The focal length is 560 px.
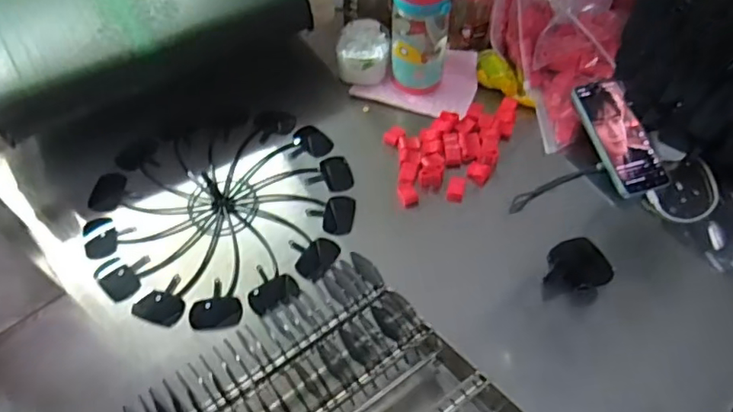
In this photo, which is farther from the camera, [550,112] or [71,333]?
[550,112]

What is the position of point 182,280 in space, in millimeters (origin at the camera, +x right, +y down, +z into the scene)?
(-215, 88, 656)

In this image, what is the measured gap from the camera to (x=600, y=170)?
28.06 inches

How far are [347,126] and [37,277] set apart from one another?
0.419 m

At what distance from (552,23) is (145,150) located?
0.579 m

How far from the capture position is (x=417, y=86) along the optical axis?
796 millimetres

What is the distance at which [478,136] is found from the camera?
745 millimetres

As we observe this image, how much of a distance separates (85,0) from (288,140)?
0.302 meters

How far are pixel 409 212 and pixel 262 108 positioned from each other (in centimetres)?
25.3

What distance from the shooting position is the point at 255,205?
2.349ft

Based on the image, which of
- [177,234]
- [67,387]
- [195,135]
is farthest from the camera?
[195,135]

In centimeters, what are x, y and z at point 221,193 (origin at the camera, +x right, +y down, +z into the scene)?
(-18.8, -1.6, 72.5)

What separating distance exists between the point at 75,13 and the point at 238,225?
1.083ft

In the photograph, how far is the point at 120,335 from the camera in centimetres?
62.1

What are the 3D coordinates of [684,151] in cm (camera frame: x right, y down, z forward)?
(41.8, -7.2, 72.1)

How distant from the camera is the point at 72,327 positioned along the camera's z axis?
2.078 feet

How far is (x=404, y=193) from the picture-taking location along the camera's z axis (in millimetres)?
706

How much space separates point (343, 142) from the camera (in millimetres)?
770

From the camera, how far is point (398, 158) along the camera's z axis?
29.04 inches

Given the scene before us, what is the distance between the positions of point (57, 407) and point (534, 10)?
0.750m

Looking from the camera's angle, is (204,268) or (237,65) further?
(237,65)

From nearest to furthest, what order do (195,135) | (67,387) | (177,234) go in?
(67,387) → (177,234) → (195,135)

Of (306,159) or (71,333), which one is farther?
(306,159)
